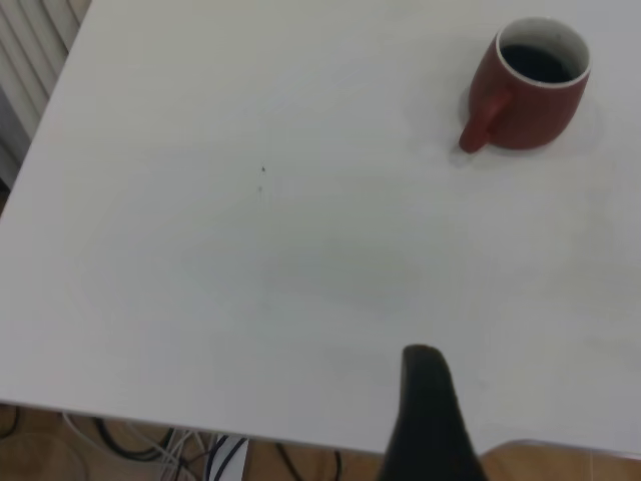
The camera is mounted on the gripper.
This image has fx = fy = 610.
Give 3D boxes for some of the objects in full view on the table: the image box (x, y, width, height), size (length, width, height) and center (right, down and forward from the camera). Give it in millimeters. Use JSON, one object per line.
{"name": "red mug", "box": [459, 18, 132, 135], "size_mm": [105, 87, 87], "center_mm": [177, -133, 542]}

